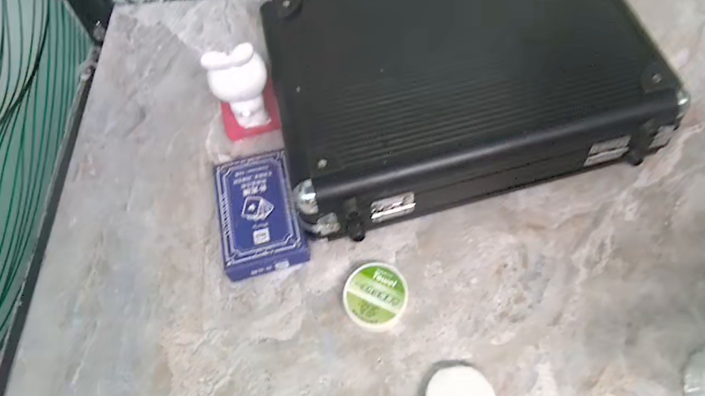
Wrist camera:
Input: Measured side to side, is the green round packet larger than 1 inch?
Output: yes
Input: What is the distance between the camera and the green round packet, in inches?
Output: 15.5 inches
